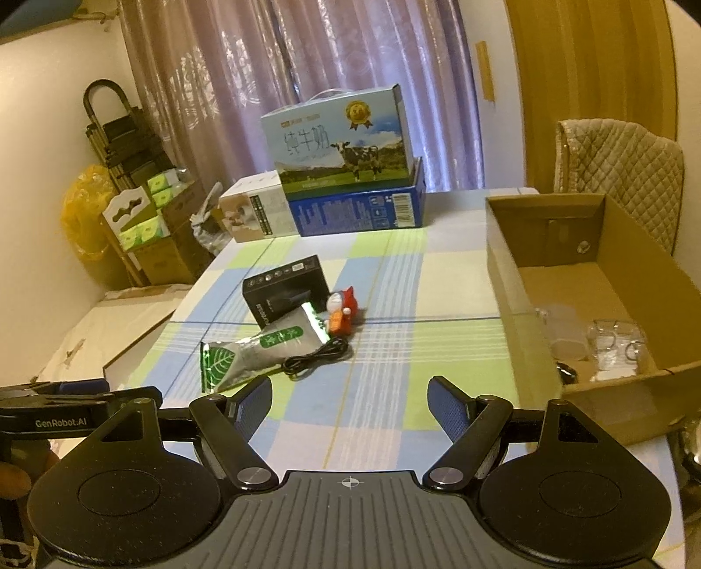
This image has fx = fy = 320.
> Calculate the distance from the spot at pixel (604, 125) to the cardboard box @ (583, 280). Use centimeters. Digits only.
45.5
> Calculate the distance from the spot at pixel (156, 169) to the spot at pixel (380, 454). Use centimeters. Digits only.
214.7
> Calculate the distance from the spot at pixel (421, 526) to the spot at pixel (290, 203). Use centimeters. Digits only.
71.8
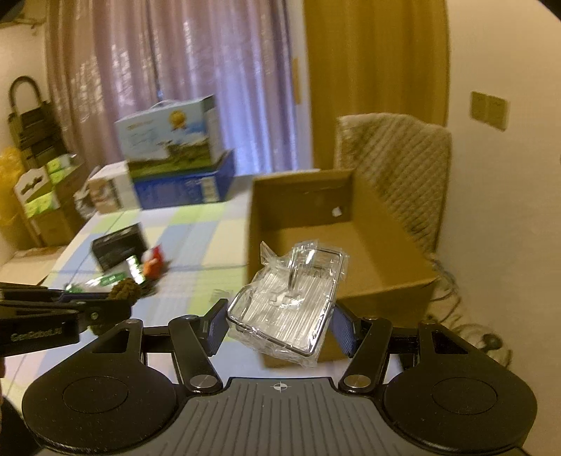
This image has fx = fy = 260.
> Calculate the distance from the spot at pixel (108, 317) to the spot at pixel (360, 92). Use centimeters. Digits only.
85.8
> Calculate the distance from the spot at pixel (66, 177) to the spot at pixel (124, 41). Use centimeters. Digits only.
96.5
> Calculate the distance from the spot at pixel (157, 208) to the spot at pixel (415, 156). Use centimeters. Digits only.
85.4
